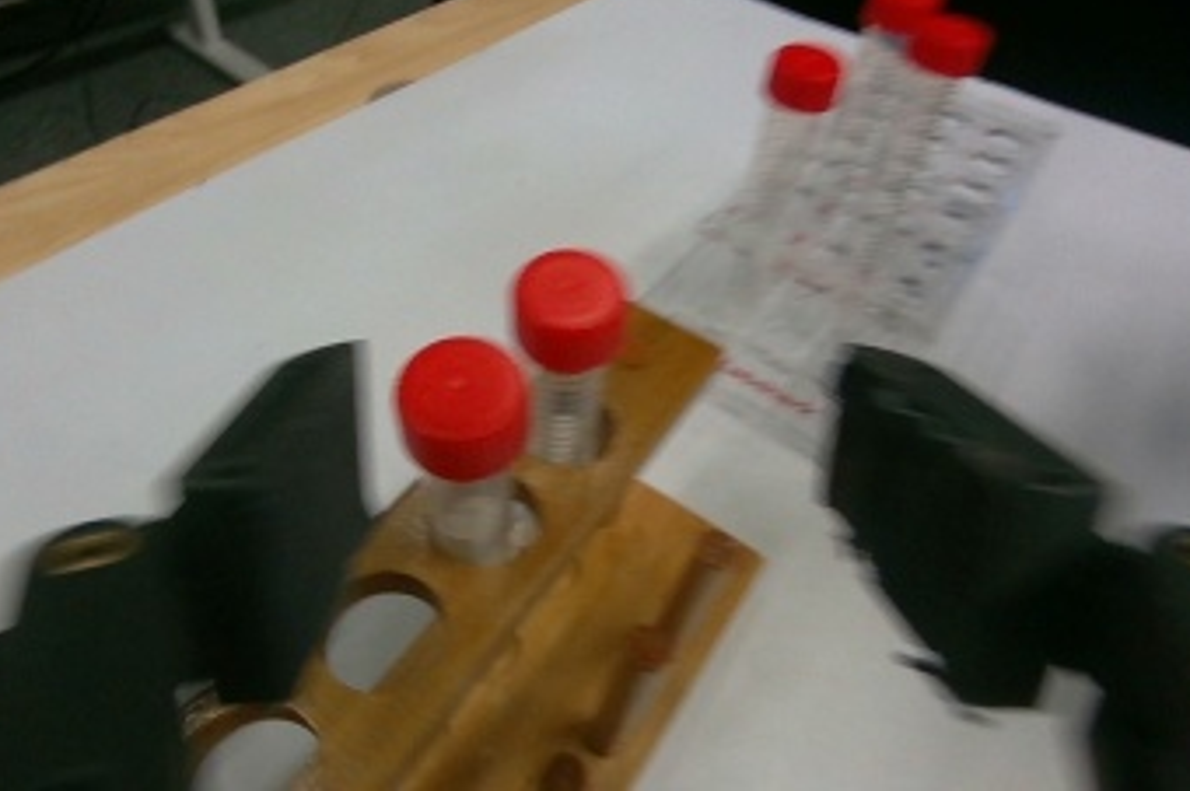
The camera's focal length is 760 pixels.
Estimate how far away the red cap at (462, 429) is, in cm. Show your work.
Actual size ≈ 2.3 cm
Opposite edges: (462, 337), (462, 481)
Size in pixels = 481 - 337 = 144 px
Depth = focal length × actual size / size in pixels = 760 × 2.3 / 144 = 12.1 cm
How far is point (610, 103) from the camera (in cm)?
43.8
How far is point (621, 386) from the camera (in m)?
0.179
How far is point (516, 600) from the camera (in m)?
0.142
